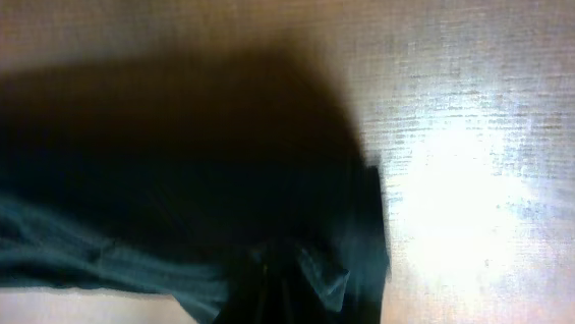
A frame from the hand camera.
Question: camera to the spot at x=100, y=27 distance pls
[a] 19 in
[b] 9 in
[c] 5 in
Answer: c

Question: camera to the spot at x=39, y=19 distance pls
[a] 5 in
[b] 9 in
Answer: a

Question: camera to the spot at x=183, y=40 distance pls
[a] 3 in
[b] 5 in
[c] 12 in
[d] 8 in
Answer: b

Question: camera to the spot at x=405, y=159 distance pls
[a] 13 in
[b] 27 in
[c] 3 in
[d] 6 in
Answer: d

Question: camera to the spot at x=139, y=57 distance pls
[a] 5 in
[b] 8 in
Answer: a

Question: camera to the spot at x=241, y=238 distance pls
[a] 2 in
[b] 4 in
[c] 7 in
[d] 13 in
Answer: c

Question: Is the separation between the spot at x=137, y=278 and the camera under 9 in?
[a] Yes
[b] No
Answer: a

